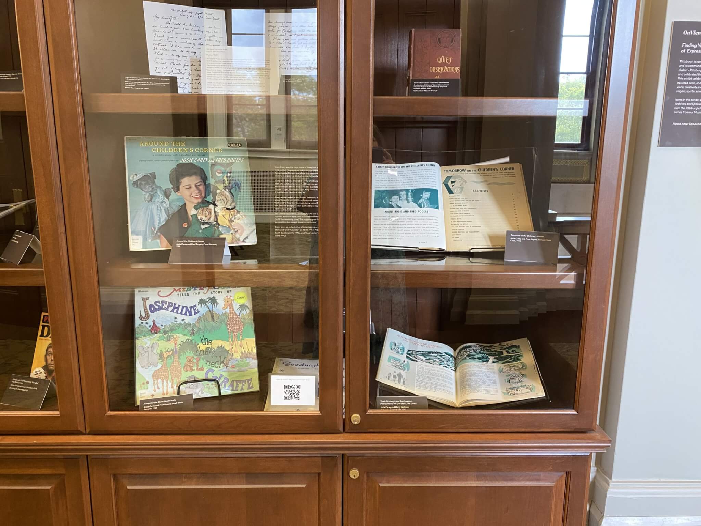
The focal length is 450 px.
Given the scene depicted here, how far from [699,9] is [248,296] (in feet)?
4.43

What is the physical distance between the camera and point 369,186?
3.02 feet

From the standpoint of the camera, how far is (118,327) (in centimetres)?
101

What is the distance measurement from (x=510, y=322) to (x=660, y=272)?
510 millimetres

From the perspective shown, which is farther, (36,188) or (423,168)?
(423,168)

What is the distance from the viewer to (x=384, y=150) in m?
0.98

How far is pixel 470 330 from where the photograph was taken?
1.15 meters

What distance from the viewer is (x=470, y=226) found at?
1.09m

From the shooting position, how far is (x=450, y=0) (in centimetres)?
103

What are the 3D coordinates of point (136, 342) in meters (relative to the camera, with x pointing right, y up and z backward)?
(-0.50, -0.19, -1.06)

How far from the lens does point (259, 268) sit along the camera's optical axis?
102 cm

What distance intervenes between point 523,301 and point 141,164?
37.3 inches

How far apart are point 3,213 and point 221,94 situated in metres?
0.59

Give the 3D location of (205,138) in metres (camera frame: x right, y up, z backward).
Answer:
(-0.33, 0.28, -1.01)

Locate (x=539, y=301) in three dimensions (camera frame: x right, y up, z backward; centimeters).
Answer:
(44, -9, -105)

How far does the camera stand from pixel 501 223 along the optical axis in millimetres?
1077

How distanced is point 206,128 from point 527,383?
950 millimetres

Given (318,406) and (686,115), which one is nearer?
(318,406)

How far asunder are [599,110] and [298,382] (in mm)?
854

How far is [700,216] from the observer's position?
4.05 ft
